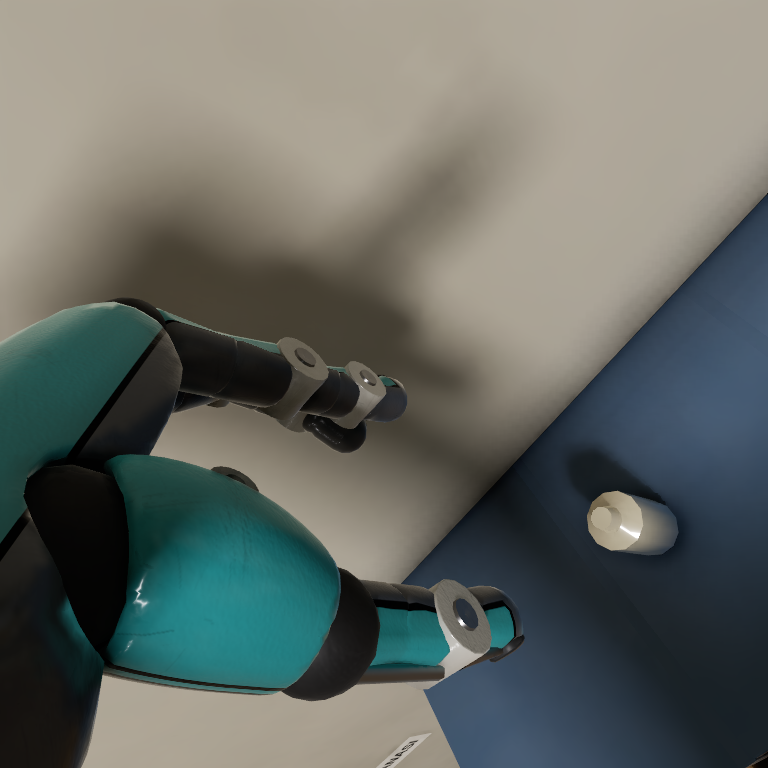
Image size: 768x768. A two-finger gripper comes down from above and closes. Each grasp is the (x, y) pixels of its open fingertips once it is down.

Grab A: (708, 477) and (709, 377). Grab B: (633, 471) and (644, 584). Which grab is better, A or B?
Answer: B

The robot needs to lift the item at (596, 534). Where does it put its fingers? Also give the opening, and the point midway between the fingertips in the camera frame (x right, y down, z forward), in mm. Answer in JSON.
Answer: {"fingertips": [[631, 584], [647, 470]], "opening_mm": 44, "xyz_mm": [100, 56, 250]}

